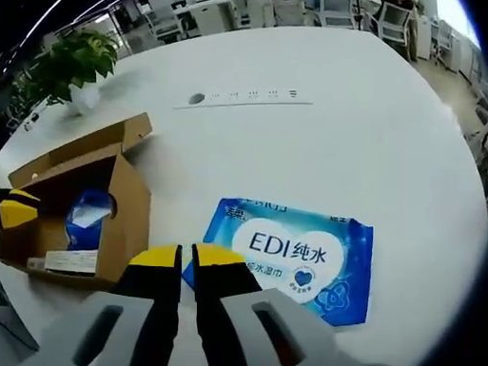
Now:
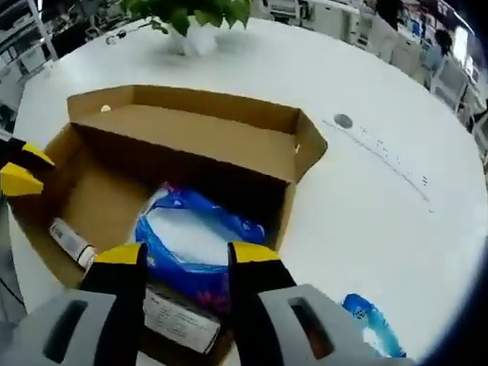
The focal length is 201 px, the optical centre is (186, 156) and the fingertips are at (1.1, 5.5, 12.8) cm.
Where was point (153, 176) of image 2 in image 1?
[69, 199]
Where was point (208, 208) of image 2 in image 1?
[92, 194]
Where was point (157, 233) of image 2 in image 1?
[73, 222]
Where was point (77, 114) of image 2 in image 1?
[18, 186]
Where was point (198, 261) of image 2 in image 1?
[93, 223]
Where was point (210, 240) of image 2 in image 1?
[97, 209]
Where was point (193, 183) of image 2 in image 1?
[87, 188]
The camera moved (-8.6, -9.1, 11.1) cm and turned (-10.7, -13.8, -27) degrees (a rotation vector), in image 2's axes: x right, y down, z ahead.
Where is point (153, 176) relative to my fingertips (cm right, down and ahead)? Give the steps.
In image 1: (69, 199)
Lens distortion: significant, but it mostly cancels in the depth
Without the rotation = (69, 199) rotated by (10.7, 13.8, 27) degrees = (128, 119)
Parallax in y = 119 - 176 = -57 px
Pixels from centre = 119 - 156 = -37 px
Depth = (focal length · move down - pixels from centre · move ahead) / parallax = (201 · (-9.1) - (-37) · 11.1) / (-57) = (-1829.1 - (-410.7)) / (-57) = -1418.4 / (-57) = 24.9 cm
Right of the camera = (x - centre x) · depth / focal length = (153 - 186) · 24.9 / 201 = -4.1 cm
Down from the camera = (y - centre y) · depth / focal length = (176 - 156) · 24.9 / 201 = 2.5 cm
Offset = (right, down, depth) - fingertips = (-4.1, 2.5, 24.9) - (1.1, 5.5, 12.8) = (-5.2, -3.0, 12.1) cm
Is that point where the fingertips would close? no
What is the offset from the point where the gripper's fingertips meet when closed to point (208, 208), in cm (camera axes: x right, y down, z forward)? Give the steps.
In image 1: (92, 194)
Lens distortion: small
Without the rotation = (92, 194) rotated by (10.7, 13.8, 27) degrees = (147, 123)
Parallax in y = 123 - 208 = -85 px
Pixels from centre = 123 - 156 = -33 px
Depth = (focal length · move down - pixels from centre · move ahead) / parallax = (201 · (-9.1) - (-33) · 11.1) / (-85) = (-1829.1 - (-366.3)) / (-85) = -1462.8 / (-85) = 17.2 cm
Right of the camera ≈ 1.9 cm
Down from the camera ≈ 4.6 cm
Offset = (right, down, depth) - fingertips = (1.9, 4.6, 17.2) - (1.1, 5.5, 12.8) = (0.8, -0.9, 4.4) cm
Is that point where the fingertips would close? no
